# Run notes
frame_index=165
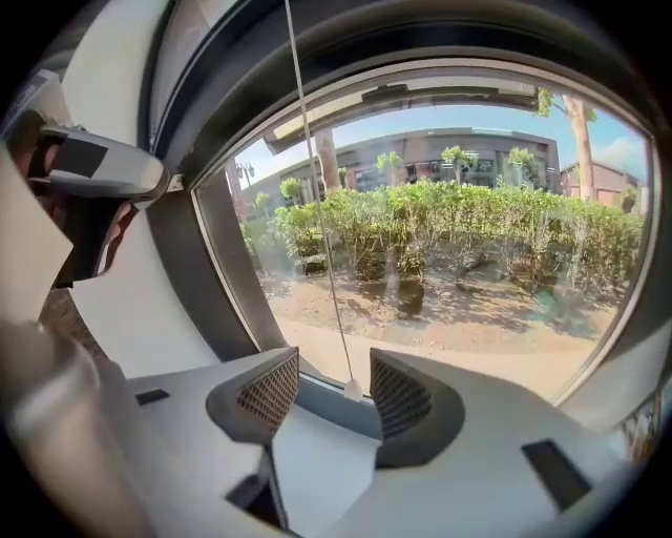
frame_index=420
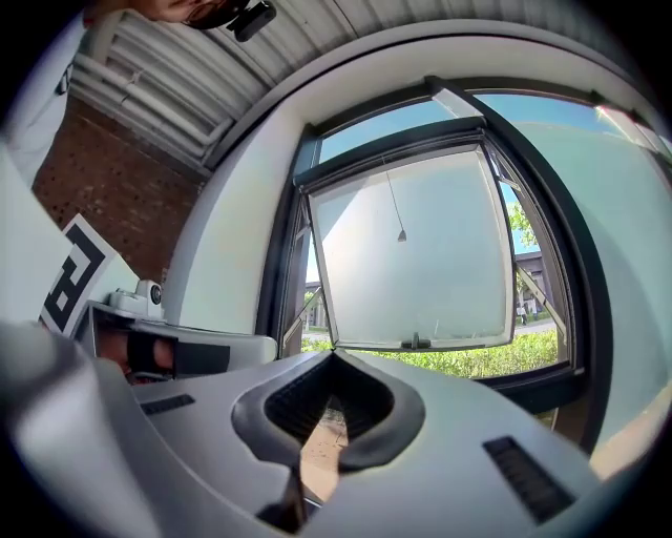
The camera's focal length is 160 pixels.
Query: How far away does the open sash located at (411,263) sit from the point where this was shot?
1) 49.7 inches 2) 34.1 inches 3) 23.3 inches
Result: 3) 23.3 inches
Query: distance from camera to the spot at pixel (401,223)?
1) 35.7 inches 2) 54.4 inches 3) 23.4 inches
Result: 3) 23.4 inches
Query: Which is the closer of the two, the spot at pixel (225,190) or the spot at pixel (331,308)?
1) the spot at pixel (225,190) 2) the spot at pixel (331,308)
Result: 1) the spot at pixel (225,190)
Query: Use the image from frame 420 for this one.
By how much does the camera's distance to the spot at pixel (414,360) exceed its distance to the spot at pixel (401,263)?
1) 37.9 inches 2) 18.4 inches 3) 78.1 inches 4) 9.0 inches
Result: 2) 18.4 inches
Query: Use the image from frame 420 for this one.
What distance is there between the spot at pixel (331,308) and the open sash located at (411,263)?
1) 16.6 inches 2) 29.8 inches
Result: 1) 16.6 inches
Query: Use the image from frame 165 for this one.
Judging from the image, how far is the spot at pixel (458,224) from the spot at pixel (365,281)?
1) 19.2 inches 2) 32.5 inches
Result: 2) 32.5 inches
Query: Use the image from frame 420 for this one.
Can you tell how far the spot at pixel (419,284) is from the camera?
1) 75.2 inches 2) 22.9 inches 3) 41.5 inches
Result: 2) 22.9 inches
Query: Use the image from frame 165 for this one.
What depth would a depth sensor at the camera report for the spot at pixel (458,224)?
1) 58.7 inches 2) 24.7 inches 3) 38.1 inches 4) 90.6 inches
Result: 3) 38.1 inches
